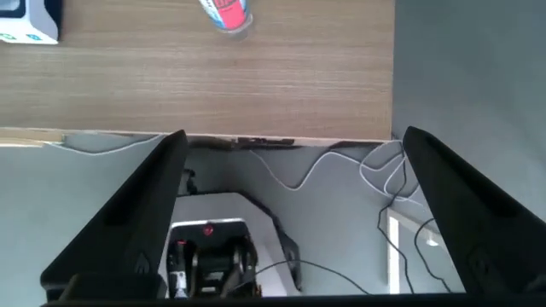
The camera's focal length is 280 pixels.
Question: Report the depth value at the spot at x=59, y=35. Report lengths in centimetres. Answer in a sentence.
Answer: From the lens, the spot at x=59, y=35 is about 44.3 cm away.

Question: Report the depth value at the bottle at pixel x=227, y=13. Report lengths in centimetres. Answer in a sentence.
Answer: From the lens, the bottle at pixel x=227, y=13 is about 35.0 cm away.

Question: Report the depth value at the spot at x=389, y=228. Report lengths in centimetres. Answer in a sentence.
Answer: From the lens, the spot at x=389, y=228 is about 103.1 cm away.

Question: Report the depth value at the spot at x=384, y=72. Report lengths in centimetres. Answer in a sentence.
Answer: From the lens, the spot at x=384, y=72 is about 39.2 cm away.

